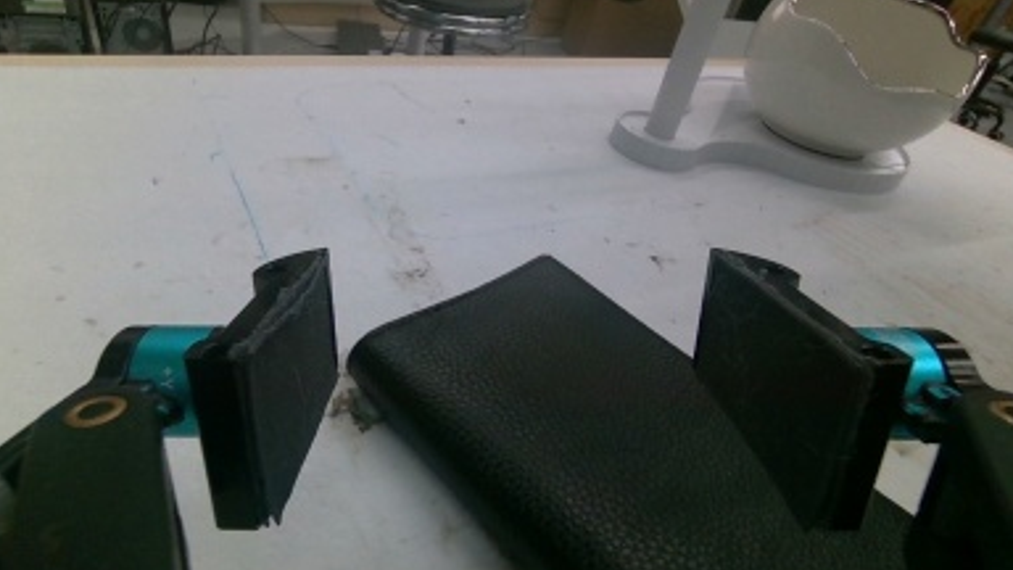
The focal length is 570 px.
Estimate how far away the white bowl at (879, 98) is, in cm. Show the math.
Physical span ≈ 12.8 cm
Edges: (768, 7), (936, 125)
Span in the image = sqrt((936 - 768)^2 + (125 - 7)^2) = 205 px
Depth = focal length * physical span / span in the image = 570 * 12.8 / 205 = 35.6 cm
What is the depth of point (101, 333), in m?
0.186
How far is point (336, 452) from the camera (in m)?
0.167
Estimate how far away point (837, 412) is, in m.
0.073
